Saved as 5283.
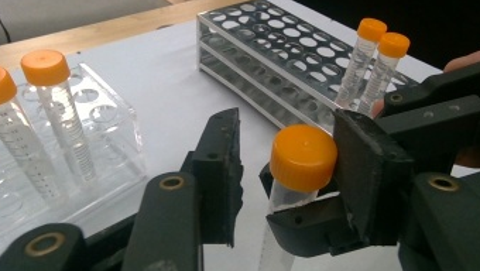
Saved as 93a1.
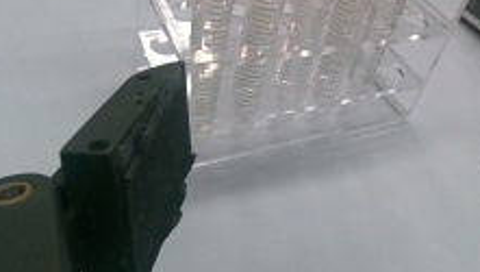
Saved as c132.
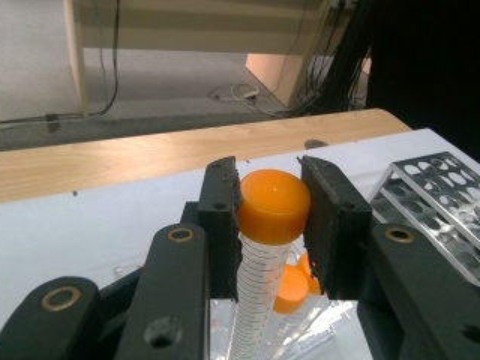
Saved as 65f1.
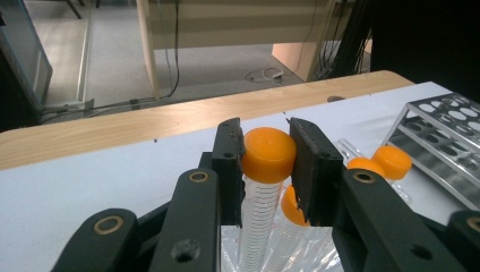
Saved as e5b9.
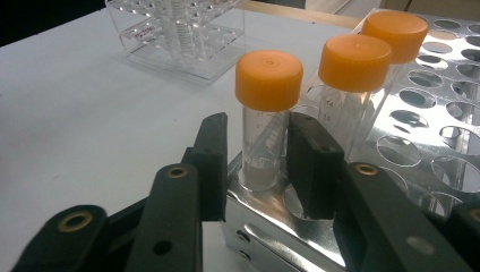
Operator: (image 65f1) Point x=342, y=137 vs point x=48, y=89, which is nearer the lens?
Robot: point x=342, y=137
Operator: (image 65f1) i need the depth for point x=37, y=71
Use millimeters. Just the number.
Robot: 1296
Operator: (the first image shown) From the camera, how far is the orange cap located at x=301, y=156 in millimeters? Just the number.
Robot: 105
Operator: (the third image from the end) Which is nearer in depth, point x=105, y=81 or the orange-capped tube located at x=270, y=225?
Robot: orange-capped tube located at x=270, y=225
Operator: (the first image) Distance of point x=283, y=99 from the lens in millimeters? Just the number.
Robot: 291
